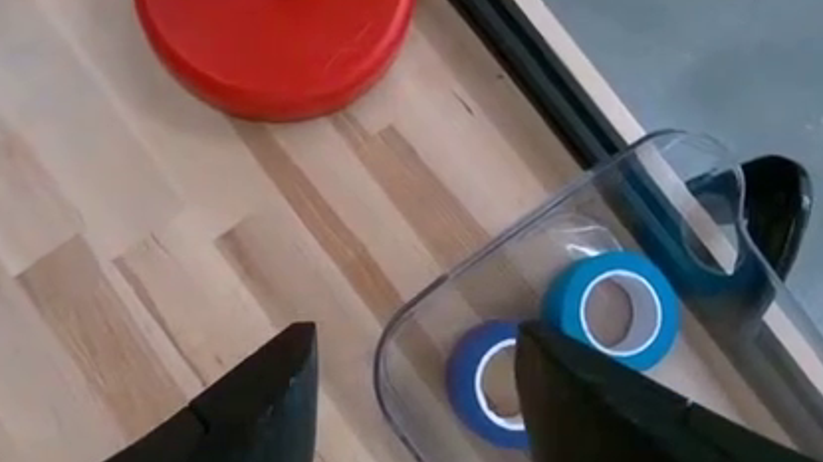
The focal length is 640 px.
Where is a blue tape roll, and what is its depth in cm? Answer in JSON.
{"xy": [619, 266], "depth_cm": 32.0}
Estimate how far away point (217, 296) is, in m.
0.330
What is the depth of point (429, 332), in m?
0.337
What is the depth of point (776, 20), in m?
1.325
